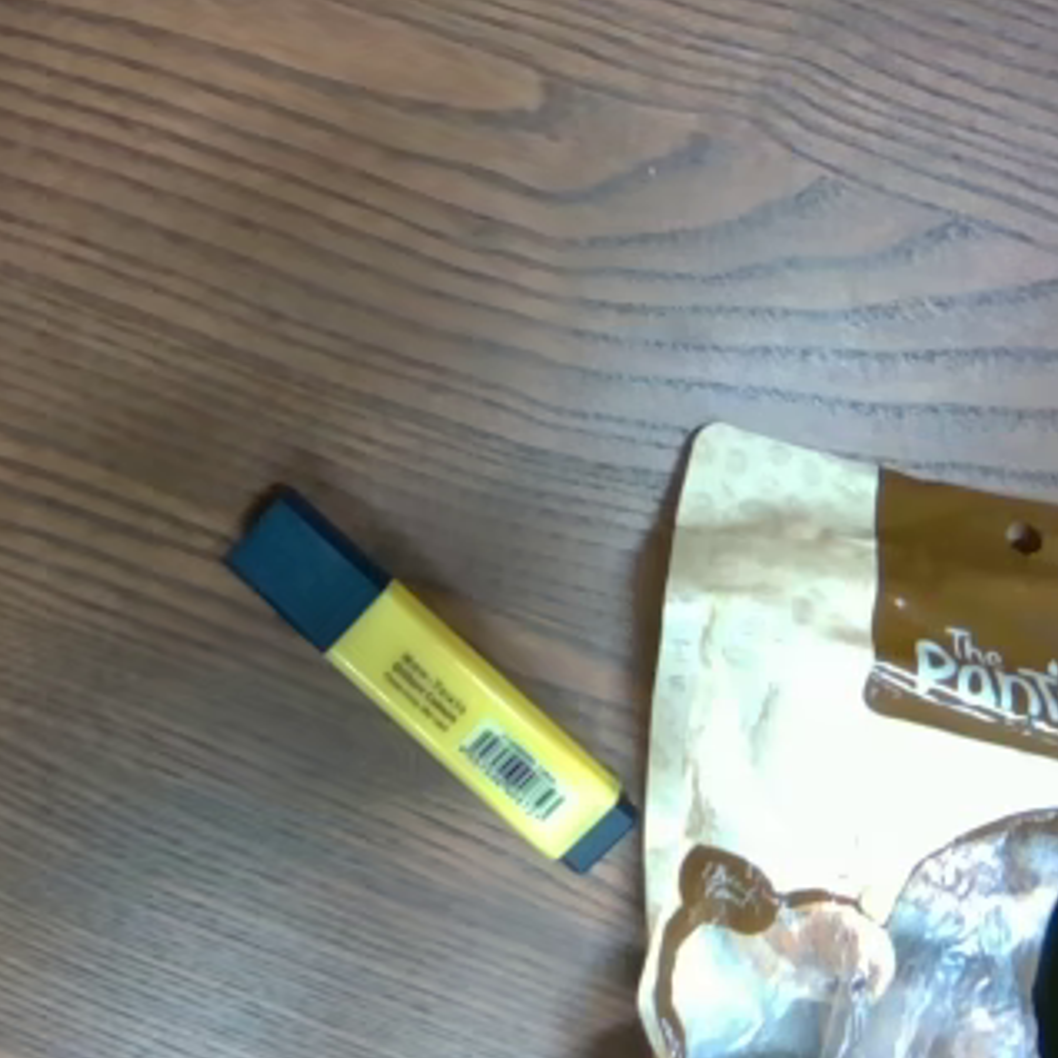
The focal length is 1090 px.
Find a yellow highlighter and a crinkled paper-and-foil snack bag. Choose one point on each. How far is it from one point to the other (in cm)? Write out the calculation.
Yellow highlighter: at (317, 580), depth ≈ 25.1 cm
Crinkled paper-and-foil snack bag: at (999, 690), depth ≈ 22.4 cm
Difference across the image ≈ 14.5 cm
Depth difference = 25.1 - 22.4 = 2.7 cm
Total distance = √(difference across the image² + depth difference²) = √(14.5² + 2.7²) = 14.7 cm
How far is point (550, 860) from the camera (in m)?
0.273
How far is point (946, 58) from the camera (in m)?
0.240
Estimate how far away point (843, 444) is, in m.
0.253
